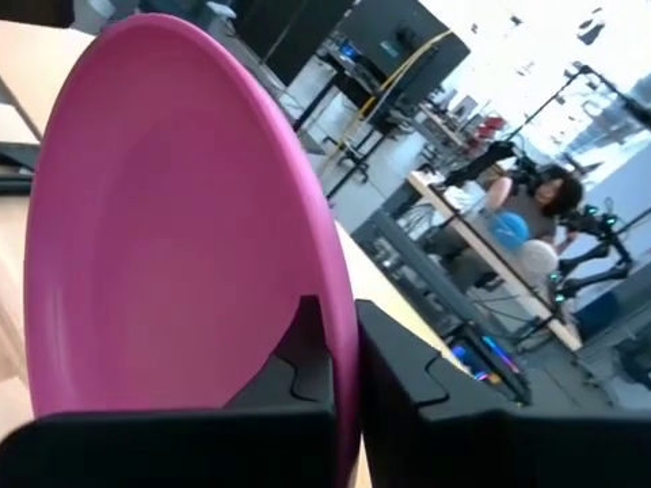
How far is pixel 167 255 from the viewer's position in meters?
0.16

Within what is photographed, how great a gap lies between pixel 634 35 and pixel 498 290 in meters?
3.03

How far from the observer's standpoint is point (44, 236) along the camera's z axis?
7.31 inches

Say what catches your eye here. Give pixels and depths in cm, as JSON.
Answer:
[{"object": "smooth pink plate", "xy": [181, 231], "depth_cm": 15.6}]

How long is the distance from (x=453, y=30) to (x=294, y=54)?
252.2cm

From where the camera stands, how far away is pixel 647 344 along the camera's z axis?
4.96m

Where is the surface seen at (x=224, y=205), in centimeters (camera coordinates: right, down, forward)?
(-3.3, -1.2, 14.0)

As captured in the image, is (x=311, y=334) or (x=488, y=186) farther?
(x=488, y=186)

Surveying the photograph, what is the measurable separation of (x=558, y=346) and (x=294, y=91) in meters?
3.60

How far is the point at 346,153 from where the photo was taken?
138.81 inches

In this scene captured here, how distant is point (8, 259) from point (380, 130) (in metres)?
2.54

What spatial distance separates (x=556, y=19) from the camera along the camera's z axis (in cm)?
431.5

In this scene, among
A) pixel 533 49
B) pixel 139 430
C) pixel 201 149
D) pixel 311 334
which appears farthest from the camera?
pixel 533 49

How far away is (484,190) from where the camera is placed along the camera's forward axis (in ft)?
9.31

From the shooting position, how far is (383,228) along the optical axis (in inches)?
103.90

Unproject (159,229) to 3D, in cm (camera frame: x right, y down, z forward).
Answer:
(-6.3, -0.5, 16.3)

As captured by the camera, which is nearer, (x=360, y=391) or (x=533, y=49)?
(x=360, y=391)

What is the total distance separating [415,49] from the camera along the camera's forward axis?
2.51m
